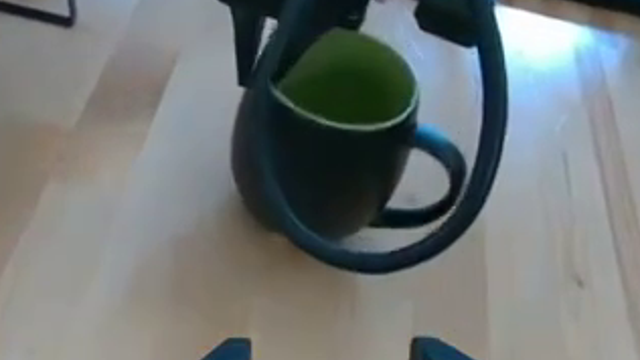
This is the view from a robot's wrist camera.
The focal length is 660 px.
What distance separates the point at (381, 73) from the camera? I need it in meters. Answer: 0.369 meters
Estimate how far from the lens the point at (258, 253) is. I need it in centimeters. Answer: 39.5 centimeters
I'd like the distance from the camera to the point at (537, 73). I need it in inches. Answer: 23.1 inches
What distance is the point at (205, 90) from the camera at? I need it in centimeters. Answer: 48.4 centimeters
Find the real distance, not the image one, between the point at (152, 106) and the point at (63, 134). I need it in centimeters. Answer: 6.6 centimeters
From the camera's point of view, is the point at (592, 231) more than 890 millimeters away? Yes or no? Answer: No
